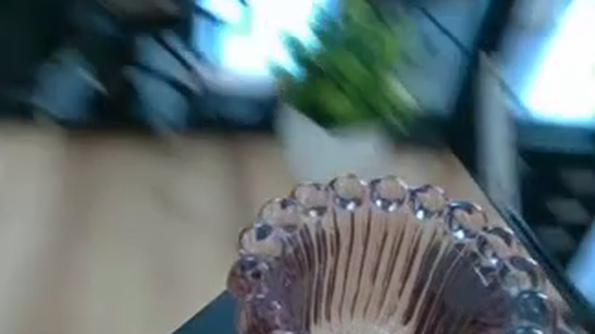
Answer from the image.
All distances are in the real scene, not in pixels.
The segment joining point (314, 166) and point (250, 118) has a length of 125 millimetres.
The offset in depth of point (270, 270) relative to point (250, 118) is -544 millimetres.
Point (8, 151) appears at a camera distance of 520 millimetres.
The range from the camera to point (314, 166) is 528 millimetres.
